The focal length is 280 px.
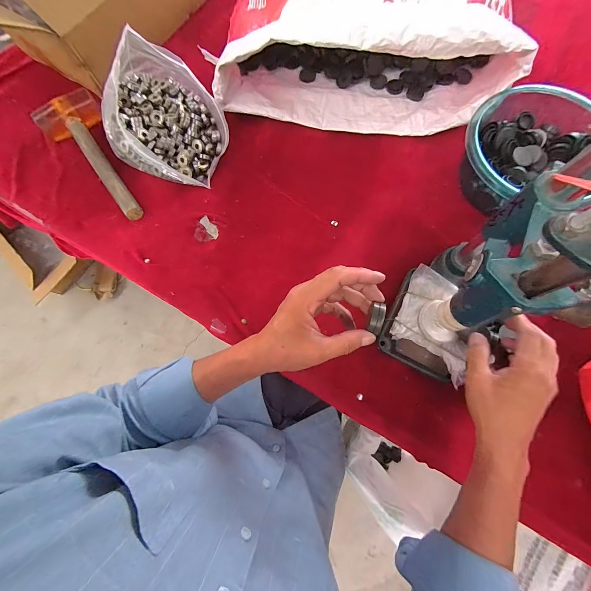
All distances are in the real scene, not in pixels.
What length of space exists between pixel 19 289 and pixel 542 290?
1.631m

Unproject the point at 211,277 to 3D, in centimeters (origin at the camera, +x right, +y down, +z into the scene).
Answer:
(-13.8, -2.9, 46.0)

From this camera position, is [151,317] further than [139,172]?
Yes

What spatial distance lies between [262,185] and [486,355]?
0.433m

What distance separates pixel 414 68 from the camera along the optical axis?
55.6 cm

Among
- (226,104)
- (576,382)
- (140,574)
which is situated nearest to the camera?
(140,574)

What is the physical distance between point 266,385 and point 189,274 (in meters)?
0.229

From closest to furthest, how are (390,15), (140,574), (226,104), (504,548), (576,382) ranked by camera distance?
(140,574) → (504,548) → (576,382) → (390,15) → (226,104)

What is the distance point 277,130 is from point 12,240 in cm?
133.9

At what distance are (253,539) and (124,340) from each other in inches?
44.89

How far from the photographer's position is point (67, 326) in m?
1.199

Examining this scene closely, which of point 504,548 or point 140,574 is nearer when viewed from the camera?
point 140,574

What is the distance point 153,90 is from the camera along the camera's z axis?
50.1 centimetres

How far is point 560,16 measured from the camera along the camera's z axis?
59.4 cm

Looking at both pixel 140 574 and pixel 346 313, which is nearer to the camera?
pixel 140 574

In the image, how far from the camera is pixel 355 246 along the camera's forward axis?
472 mm

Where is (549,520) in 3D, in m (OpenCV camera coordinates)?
(0.336, 0.298, 0.372)

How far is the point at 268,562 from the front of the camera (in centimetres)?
26.5

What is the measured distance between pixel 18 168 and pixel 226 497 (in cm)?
70.1

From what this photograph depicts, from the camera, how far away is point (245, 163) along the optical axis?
1.699 ft

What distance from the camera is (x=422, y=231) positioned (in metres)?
0.463

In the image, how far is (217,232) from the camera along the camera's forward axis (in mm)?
487

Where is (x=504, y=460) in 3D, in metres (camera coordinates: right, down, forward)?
(0.209, 0.165, 0.281)
